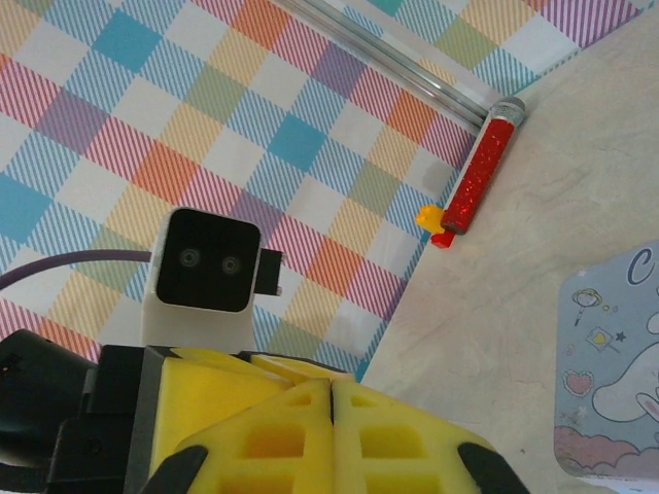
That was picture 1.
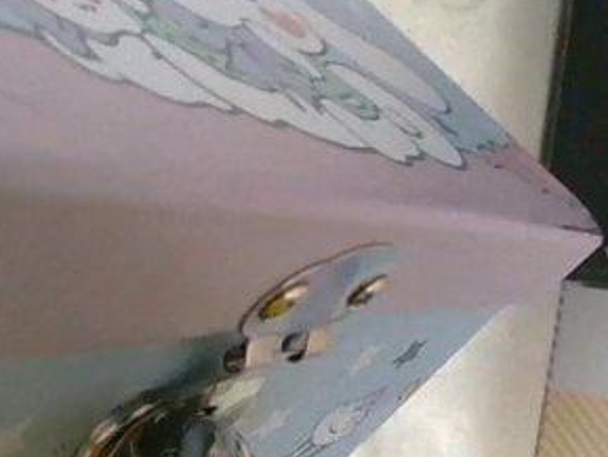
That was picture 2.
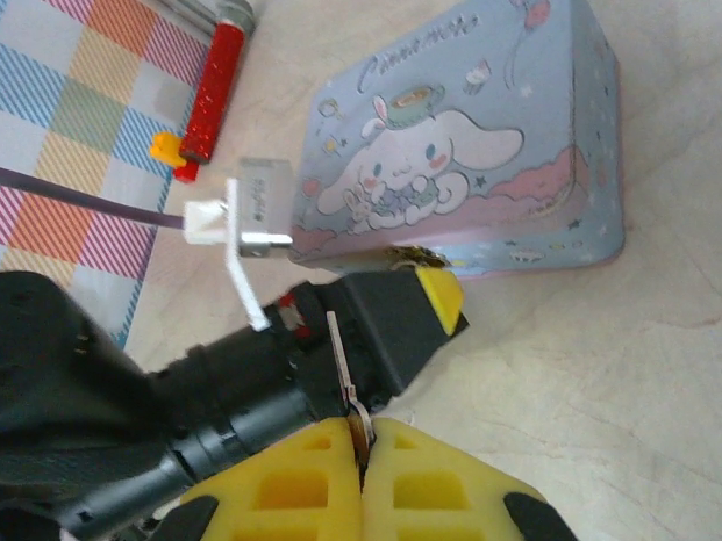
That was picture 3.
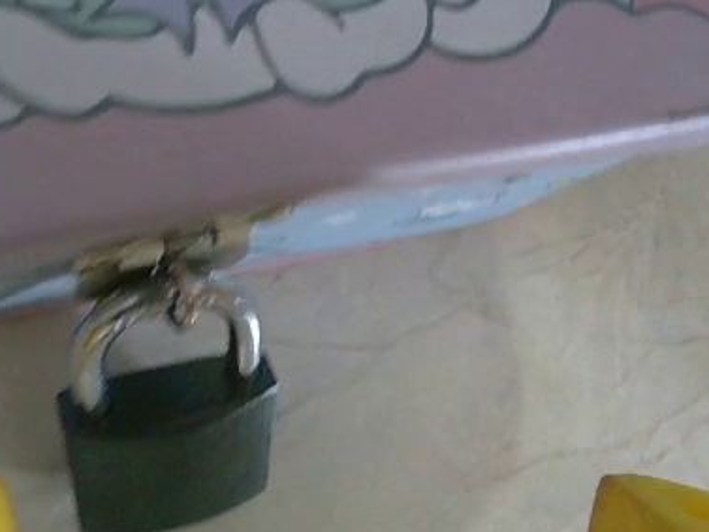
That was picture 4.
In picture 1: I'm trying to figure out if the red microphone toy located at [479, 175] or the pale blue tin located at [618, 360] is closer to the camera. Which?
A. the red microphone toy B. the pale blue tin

B.

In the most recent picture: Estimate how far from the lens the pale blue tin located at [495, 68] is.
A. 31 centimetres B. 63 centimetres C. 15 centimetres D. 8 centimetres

D.

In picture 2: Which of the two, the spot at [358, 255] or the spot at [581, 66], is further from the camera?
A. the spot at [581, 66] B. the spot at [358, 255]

A.

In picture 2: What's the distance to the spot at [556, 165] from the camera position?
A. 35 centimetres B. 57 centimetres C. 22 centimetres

B.

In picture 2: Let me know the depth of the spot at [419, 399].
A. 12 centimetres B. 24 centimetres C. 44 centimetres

C.

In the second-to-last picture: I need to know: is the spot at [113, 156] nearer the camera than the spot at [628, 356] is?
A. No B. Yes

A.

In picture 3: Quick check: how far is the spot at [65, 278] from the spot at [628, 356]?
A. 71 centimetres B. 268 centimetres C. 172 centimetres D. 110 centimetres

A.

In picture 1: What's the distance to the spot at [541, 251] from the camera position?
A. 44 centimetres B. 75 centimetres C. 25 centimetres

A.

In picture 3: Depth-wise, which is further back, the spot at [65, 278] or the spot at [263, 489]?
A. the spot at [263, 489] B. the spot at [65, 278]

B.

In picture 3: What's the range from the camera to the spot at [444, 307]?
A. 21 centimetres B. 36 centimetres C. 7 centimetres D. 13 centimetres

A.

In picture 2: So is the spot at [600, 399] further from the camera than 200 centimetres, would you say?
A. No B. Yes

A.

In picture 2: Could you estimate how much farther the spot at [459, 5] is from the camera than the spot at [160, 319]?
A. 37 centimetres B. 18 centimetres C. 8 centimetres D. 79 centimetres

A.

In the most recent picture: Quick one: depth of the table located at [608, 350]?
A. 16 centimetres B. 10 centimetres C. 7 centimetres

A.

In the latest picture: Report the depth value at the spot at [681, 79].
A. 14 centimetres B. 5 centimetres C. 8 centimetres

C.

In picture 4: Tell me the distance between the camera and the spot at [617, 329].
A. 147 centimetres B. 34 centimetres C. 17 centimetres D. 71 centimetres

C.

